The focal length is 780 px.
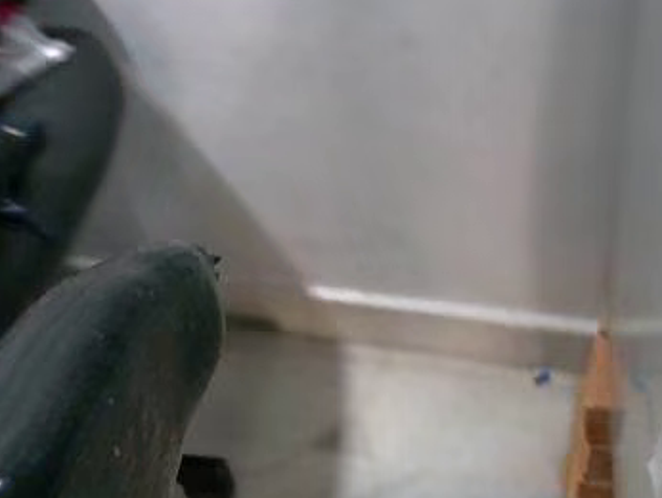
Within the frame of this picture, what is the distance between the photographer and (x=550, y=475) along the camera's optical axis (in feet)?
2.890

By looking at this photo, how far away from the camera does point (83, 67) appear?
30.96 inches

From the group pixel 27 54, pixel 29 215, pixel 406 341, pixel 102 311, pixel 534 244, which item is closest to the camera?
pixel 102 311

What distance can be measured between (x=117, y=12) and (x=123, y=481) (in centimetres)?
86.0

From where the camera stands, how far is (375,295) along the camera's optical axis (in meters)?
1.004

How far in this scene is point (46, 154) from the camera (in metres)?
0.673

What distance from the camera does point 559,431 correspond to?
91.9 centimetres

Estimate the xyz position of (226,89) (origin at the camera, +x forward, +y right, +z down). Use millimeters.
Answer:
(877, -115, -178)

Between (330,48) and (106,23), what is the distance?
256 mm

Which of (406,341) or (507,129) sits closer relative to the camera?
(507,129)

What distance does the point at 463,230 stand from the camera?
893 mm

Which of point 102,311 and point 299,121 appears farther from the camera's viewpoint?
point 299,121

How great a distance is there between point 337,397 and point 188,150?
0.363 m

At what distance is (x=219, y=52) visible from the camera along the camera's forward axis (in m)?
0.853

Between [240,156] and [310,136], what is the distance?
0.099m

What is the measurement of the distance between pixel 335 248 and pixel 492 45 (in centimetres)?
33.8

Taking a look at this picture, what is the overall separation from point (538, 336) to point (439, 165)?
264 mm

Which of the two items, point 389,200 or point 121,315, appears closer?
point 121,315

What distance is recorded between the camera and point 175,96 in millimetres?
906

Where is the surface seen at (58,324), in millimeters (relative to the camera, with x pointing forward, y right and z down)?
(72, -24, 7)

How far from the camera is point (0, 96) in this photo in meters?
0.725

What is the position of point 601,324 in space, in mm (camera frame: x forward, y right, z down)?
(888, 320, 90)

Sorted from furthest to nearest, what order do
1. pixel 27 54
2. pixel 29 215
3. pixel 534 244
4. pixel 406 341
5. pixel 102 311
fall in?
pixel 406 341
pixel 534 244
pixel 27 54
pixel 29 215
pixel 102 311
